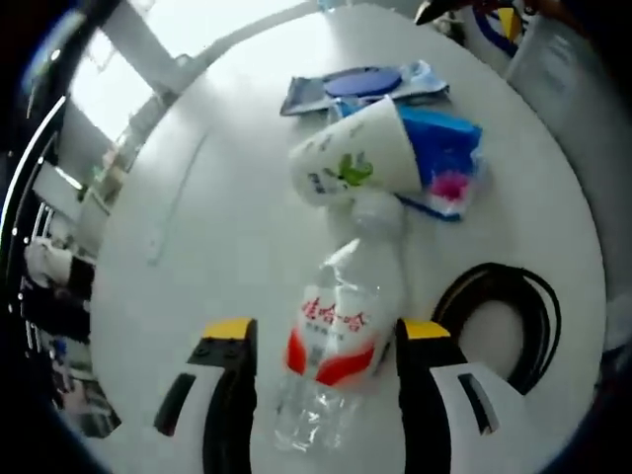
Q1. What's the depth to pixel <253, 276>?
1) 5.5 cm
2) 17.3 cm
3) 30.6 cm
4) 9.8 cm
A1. 2)

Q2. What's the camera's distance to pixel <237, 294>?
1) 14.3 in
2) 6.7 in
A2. 2)

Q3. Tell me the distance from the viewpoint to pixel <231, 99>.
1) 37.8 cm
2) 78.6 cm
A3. 1)

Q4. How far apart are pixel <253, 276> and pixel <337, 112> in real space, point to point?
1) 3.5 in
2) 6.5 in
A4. 2)

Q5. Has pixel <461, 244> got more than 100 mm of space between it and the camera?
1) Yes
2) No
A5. 1)

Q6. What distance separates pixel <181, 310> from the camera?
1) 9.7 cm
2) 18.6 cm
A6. 2)

